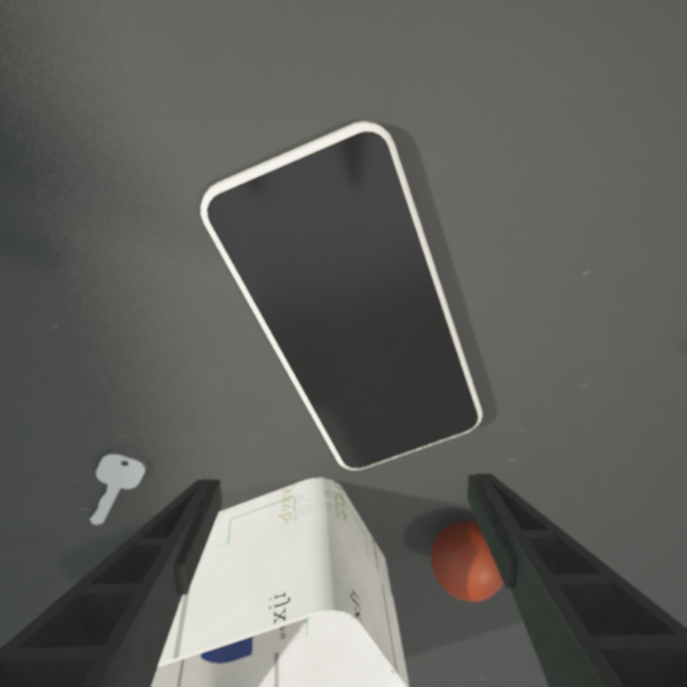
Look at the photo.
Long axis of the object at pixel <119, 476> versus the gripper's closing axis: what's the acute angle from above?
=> Approximately 59 degrees
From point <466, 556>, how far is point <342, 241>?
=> Approximately 7.3 inches
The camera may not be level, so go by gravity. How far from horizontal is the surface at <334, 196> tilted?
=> Approximately 0 degrees
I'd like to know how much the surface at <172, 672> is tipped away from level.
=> Approximately 90 degrees
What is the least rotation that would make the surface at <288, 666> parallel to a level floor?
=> Approximately 90 degrees
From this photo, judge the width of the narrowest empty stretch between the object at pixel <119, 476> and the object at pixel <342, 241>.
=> Approximately 3.6 inches
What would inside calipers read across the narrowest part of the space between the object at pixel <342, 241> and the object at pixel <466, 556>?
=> Approximately 2.4 inches
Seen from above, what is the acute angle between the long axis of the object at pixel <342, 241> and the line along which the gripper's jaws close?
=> Approximately 69 degrees
